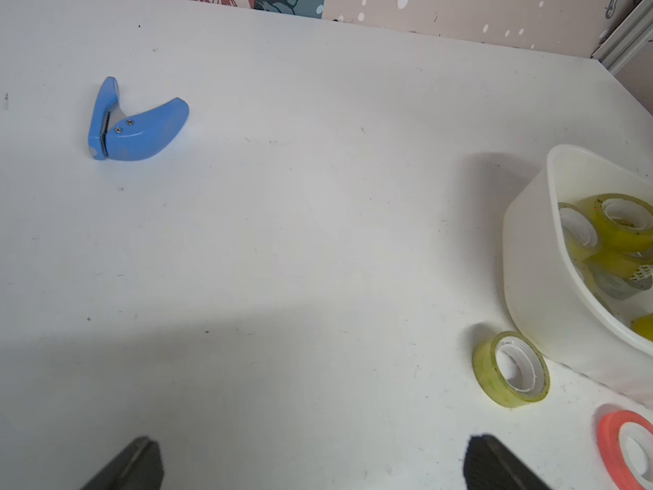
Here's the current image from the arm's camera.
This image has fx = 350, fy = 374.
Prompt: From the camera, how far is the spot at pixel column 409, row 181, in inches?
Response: 12.3 inches

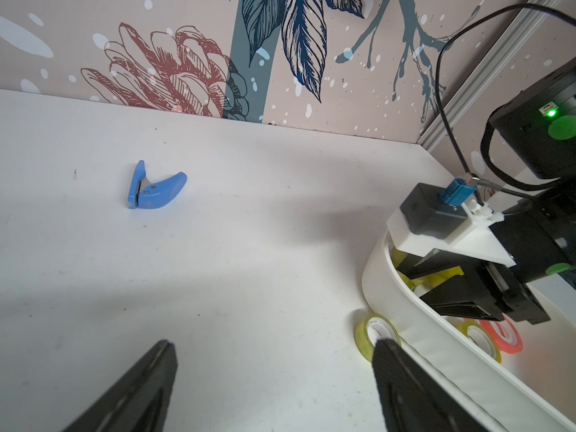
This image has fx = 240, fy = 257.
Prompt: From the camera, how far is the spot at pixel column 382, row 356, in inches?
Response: 3.6 inches

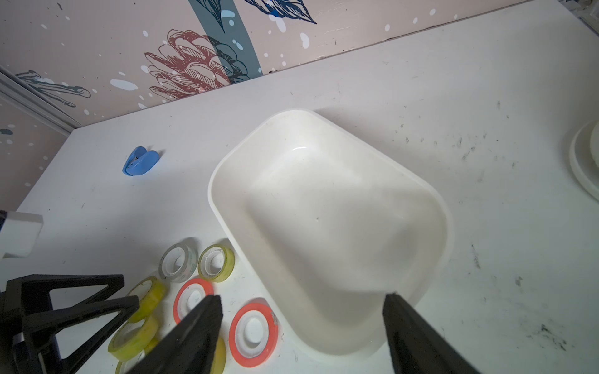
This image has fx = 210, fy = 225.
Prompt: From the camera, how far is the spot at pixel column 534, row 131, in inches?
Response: 9.6 inches

